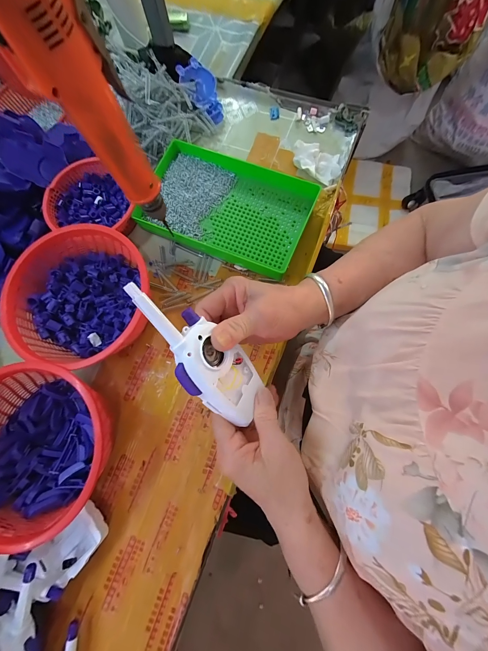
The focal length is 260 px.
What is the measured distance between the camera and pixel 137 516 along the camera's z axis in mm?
321

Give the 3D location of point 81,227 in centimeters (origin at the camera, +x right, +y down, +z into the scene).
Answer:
(-20.9, -12.6, 33.3)

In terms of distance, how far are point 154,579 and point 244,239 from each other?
44.7cm

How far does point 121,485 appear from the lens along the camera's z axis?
1.088ft

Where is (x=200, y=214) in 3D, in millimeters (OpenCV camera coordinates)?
(-67, -169, 395)

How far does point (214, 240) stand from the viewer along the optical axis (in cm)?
38.8

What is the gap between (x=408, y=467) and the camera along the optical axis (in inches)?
6.78

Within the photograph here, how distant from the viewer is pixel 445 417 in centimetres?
17.1

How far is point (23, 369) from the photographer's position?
29.1cm

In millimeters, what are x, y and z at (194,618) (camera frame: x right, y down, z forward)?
(-161, 951, 841)

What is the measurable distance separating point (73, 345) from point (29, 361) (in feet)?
0.198

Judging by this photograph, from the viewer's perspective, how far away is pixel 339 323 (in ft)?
1.040

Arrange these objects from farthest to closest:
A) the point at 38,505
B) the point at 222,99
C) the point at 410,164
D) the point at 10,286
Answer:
1. the point at 410,164
2. the point at 222,99
3. the point at 10,286
4. the point at 38,505

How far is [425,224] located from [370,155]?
116.6 cm

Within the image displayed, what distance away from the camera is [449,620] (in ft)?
0.462

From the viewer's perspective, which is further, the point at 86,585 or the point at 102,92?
the point at 86,585

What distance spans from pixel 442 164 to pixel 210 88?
49.40 inches

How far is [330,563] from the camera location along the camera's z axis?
21.8 cm

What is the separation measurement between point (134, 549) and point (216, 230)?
17.09 inches

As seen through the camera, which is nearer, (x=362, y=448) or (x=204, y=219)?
(x=362, y=448)

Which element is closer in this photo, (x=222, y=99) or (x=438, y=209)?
(x=438, y=209)

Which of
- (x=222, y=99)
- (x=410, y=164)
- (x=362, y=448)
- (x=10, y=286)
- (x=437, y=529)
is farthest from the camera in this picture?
(x=410, y=164)

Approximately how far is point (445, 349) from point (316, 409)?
14.1 centimetres
